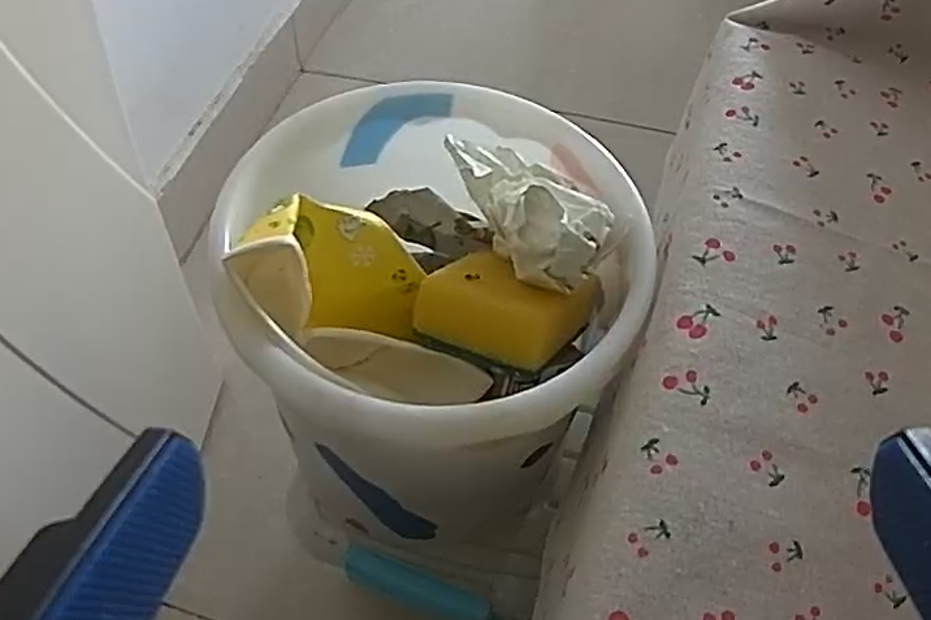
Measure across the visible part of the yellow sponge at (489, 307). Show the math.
Real size: about 6.9 cm
Opposite edges: (417, 291), (581, 328)
Size in the image = sqrt((581 - 417)^2 + (328 - 291)^2) = 168 px
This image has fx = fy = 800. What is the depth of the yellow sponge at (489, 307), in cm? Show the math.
Distance = focal length * real size / size in the image = 800 * 6.9 / 168 = 32.9 cm
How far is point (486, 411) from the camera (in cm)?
27.4
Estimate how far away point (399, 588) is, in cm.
39.5
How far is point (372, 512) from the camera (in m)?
0.37
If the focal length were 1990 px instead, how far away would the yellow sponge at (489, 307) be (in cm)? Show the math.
Distance = focal length * real size / size in the image = 1990 * 6.9 / 168 = 81.7 cm
